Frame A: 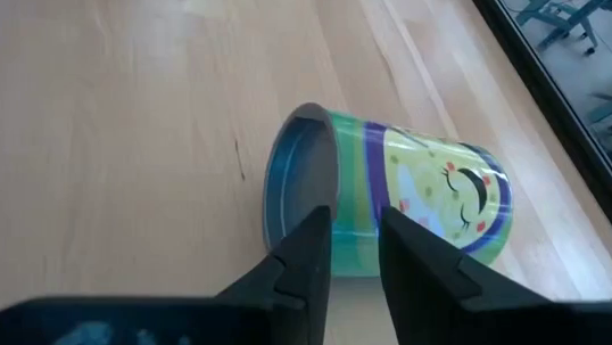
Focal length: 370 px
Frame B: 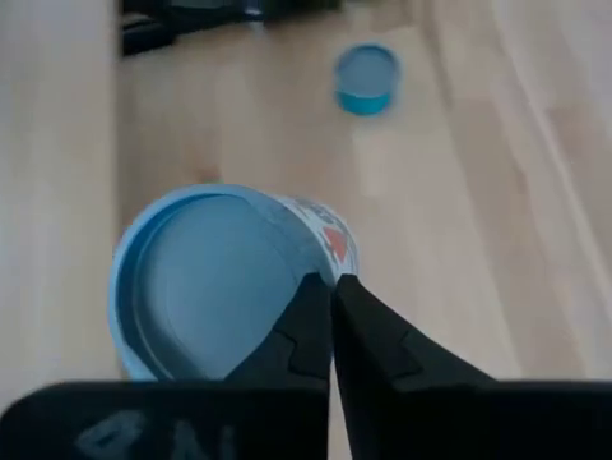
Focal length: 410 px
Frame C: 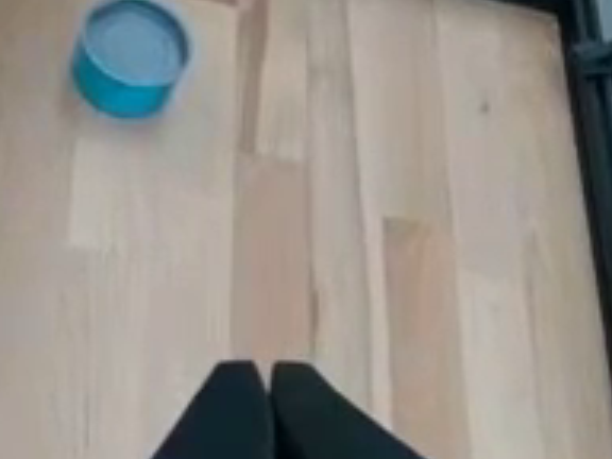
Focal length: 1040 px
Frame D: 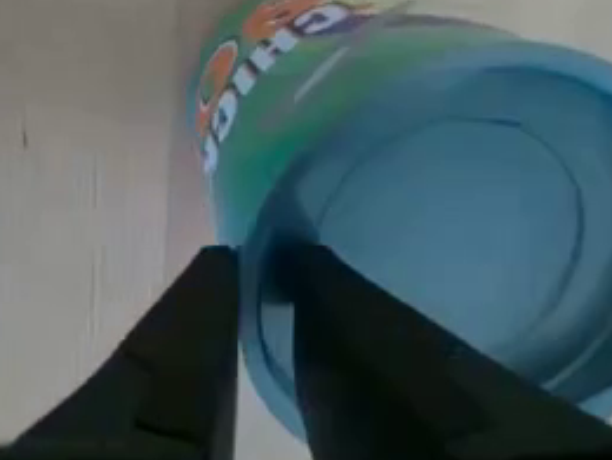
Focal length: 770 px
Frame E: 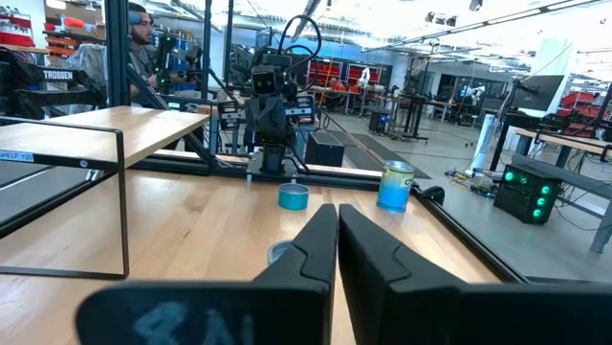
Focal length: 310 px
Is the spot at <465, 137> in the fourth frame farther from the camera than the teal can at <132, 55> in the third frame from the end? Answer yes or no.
no
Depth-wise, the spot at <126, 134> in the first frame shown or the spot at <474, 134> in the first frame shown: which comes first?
spot at <126, 134> in the first frame shown
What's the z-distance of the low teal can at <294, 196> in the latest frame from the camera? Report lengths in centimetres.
61.5
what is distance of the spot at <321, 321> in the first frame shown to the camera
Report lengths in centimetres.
8.3
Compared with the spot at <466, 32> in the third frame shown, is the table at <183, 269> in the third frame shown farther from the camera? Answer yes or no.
no
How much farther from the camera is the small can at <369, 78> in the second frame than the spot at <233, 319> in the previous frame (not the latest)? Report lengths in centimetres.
32.4
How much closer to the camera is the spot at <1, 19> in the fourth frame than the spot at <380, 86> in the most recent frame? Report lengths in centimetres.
490.2
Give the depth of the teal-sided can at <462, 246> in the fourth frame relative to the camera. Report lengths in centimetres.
12.4
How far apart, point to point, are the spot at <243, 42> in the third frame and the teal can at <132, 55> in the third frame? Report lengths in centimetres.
9.6
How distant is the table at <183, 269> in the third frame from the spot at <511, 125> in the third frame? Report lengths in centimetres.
26.6
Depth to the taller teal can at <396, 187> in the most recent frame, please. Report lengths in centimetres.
66.1
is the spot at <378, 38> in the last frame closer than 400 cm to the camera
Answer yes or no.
no
